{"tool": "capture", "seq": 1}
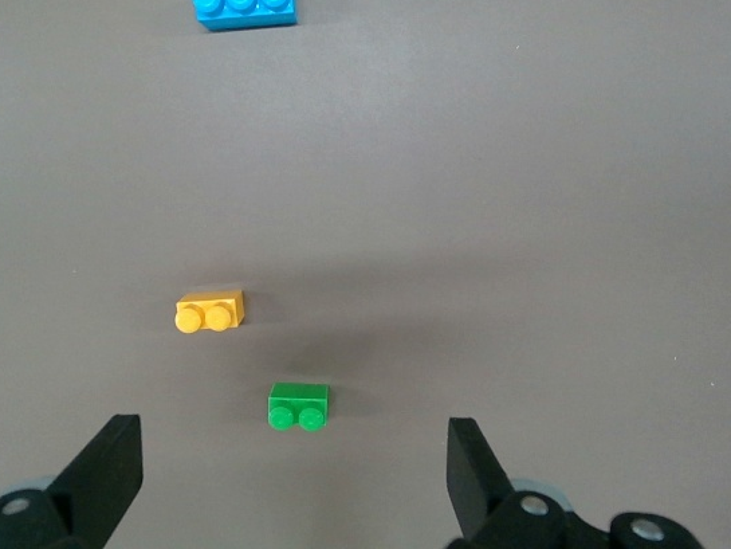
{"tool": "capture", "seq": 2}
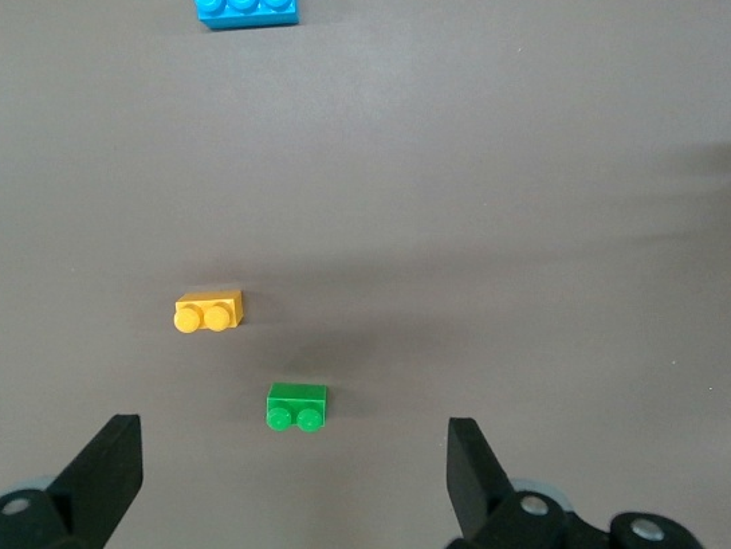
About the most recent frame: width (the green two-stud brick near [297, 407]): 64 mm
